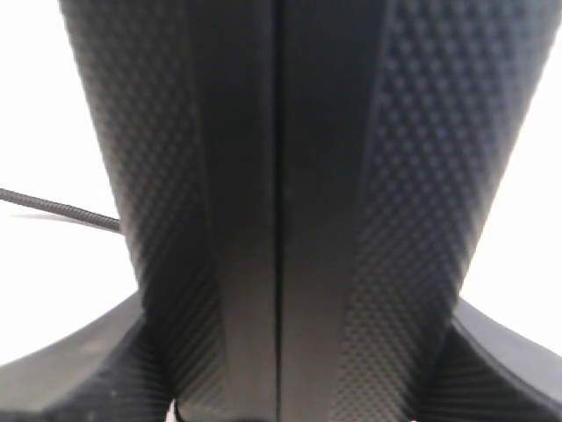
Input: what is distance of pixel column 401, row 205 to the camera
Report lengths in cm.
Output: That's 6.2 centimetres.
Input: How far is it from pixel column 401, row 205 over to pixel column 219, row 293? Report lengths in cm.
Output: Around 3.4 centimetres, point to point.
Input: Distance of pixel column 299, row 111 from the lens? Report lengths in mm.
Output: 55 millimetres, roughly.
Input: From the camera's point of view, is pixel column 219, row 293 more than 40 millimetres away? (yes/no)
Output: yes
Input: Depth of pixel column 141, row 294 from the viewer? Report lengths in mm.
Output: It's about 82 millimetres away.
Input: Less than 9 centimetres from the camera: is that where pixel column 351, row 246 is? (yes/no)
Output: yes
